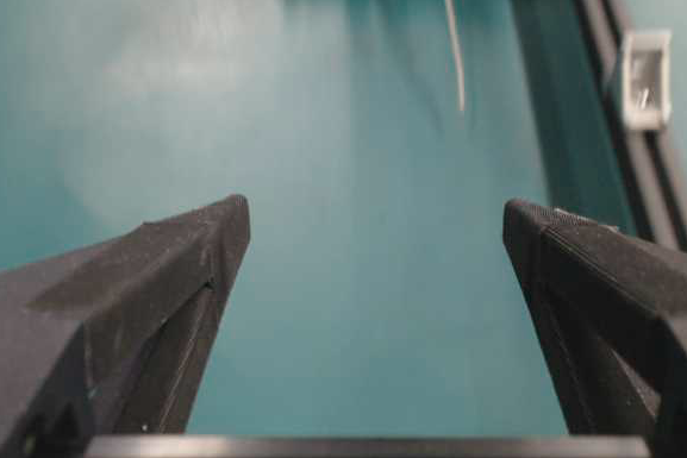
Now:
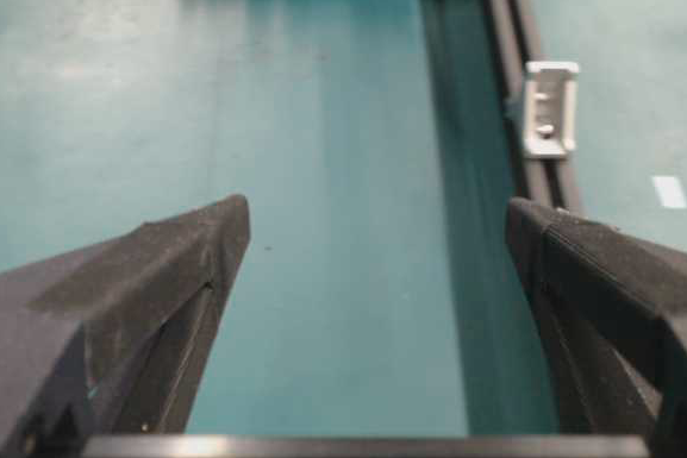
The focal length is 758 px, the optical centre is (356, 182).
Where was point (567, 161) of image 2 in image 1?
[666, 133]
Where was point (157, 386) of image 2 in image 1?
on the gripper
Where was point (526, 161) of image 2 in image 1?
[625, 133]
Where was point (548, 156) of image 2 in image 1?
[647, 130]
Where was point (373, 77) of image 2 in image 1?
[468, 67]
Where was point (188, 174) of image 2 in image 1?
[302, 165]
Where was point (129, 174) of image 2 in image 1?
[248, 167]
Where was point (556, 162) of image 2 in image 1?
[657, 135]
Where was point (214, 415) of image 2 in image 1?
[341, 380]
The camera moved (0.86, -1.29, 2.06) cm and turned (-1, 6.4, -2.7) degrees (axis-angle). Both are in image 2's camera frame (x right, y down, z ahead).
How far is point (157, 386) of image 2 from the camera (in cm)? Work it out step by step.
Match in image 1: it moves with the camera, so can't triangulate
Estimated depth ≈ 12.8 cm
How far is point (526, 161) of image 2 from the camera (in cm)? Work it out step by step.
Match in image 1: (625, 133)
Lens distortion: small
With the camera's turn undone = (625, 133) rotated by (1, -6.4, 2.7) degrees = (535, 132)
Shift in y = 132 − 161 = -29 px
Pixels from centre = 132 − 182 = -50 px
Depth = (focal length × move down − pixels from centre × move ahead) / shift = (758 × (-1.29) − (-50) × 2.06) / (-29) = (-977.82 − (-103)) / (-29) = -874.82 / (-29) = 30.2 cm
